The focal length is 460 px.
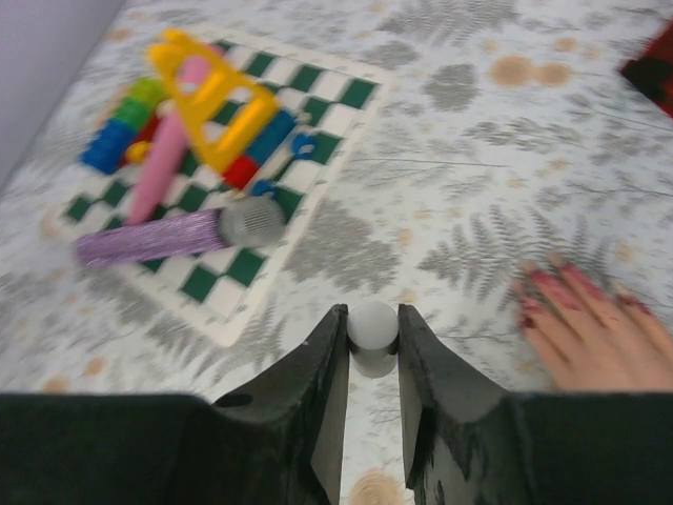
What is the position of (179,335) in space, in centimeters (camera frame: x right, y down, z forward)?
(-15.5, 8.2, 46.6)

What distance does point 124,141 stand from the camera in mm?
546

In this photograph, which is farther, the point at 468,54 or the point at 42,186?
the point at 42,186

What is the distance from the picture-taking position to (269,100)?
449 millimetres

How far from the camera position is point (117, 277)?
52.3cm

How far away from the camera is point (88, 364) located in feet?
1.615

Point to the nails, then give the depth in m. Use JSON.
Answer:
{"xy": [530, 267], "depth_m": 0.367}

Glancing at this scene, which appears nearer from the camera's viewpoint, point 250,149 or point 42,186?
point 250,149

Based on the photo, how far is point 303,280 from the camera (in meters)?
0.439

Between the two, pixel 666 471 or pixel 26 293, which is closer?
pixel 666 471

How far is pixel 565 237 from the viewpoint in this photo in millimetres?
366

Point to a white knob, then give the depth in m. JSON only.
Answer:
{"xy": [372, 326], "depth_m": 0.130}

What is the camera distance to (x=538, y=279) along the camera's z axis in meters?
0.347

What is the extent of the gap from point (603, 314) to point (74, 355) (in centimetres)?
51.1

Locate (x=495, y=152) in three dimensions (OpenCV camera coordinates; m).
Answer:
(0.150, -0.095, 0.417)

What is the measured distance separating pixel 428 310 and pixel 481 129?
185 mm

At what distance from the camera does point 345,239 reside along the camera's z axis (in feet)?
1.442

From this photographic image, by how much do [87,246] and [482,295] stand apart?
41.0 centimetres

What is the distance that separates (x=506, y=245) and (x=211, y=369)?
293mm
